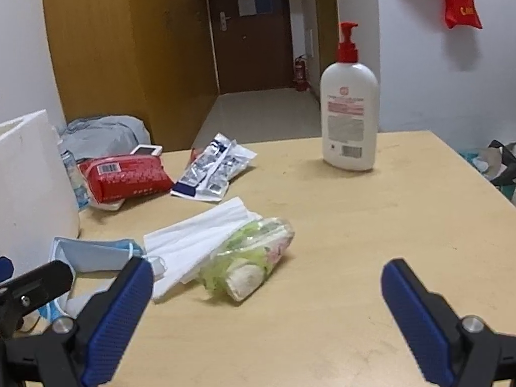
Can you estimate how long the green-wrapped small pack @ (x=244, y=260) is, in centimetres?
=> It measures roughly 9.3 cm.
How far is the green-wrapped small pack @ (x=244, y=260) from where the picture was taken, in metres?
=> 0.246 m from the camera.
